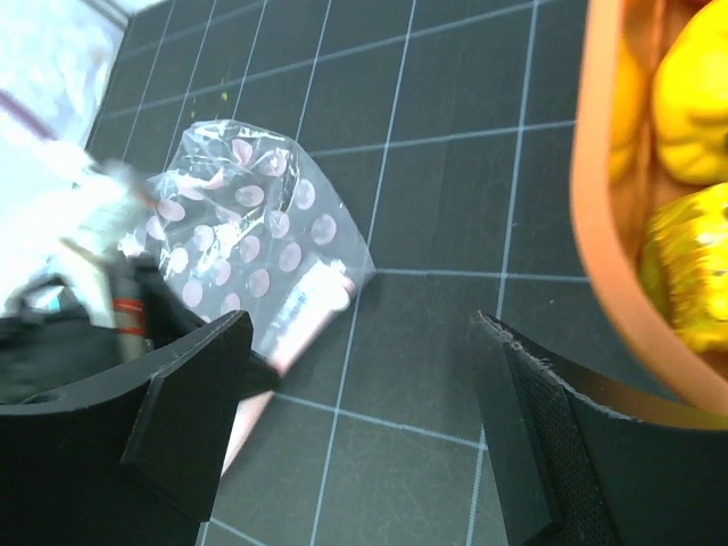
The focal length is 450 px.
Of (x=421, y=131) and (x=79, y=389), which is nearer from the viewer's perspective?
(x=79, y=389)

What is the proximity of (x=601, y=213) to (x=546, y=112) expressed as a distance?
0.743ft

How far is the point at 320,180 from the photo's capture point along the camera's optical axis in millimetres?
383

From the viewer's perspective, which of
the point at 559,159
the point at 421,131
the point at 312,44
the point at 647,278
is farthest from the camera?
the point at 312,44

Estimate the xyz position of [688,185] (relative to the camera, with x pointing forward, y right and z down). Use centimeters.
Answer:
(21.9, 16.0, -4.3)

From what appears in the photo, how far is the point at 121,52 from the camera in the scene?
68.8 centimetres

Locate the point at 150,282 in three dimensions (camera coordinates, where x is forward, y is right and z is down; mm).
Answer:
(235, -114, 5)

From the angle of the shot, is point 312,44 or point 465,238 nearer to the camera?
point 465,238

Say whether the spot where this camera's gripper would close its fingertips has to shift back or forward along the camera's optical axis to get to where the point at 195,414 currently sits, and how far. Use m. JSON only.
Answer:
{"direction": "back", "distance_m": 0.047}

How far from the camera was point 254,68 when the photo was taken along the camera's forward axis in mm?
498

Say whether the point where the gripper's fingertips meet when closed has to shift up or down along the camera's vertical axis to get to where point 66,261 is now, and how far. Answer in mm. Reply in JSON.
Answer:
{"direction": "up", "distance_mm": 23}

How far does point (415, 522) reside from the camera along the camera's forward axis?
10.92 inches

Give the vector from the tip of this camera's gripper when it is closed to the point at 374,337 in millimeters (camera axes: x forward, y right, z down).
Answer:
(179, 9, 30)

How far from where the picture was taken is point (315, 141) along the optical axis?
0.416 m

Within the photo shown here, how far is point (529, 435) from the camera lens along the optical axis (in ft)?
0.319

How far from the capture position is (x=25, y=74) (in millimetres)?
580

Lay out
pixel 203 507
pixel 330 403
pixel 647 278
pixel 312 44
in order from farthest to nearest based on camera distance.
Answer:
pixel 312 44
pixel 330 403
pixel 647 278
pixel 203 507

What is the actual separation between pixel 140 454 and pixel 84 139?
0.734 meters

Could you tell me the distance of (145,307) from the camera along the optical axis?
233 millimetres

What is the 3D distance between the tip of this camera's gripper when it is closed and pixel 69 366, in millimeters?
157

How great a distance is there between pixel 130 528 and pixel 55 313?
18.1cm

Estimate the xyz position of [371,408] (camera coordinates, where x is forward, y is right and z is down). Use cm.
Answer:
(31.4, 0.4, 9.6)

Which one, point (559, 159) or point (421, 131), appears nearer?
point (559, 159)

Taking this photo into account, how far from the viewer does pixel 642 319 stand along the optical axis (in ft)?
0.335

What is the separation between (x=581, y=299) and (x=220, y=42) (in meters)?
0.519

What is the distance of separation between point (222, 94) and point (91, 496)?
20.67 inches

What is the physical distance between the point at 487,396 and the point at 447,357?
0.552 ft
